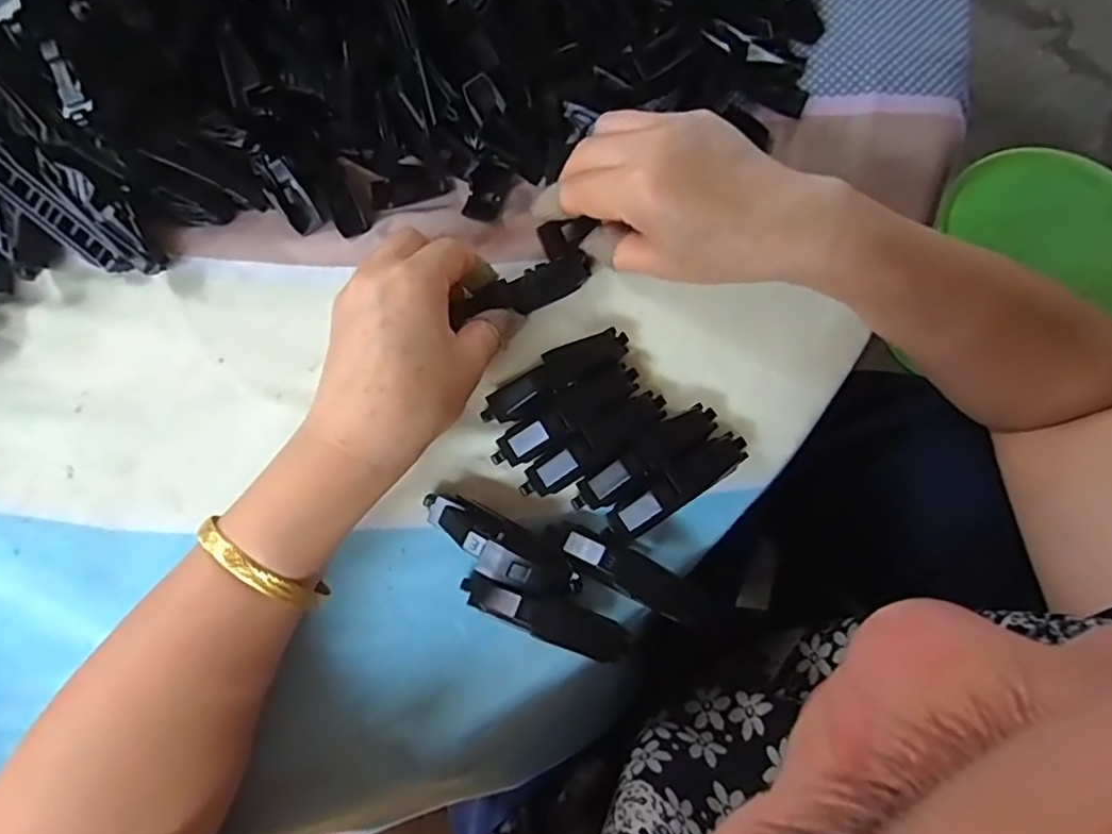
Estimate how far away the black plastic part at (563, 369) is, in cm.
31.6
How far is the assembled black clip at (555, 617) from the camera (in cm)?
28.7
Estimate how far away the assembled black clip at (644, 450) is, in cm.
30.6
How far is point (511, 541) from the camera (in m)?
0.280
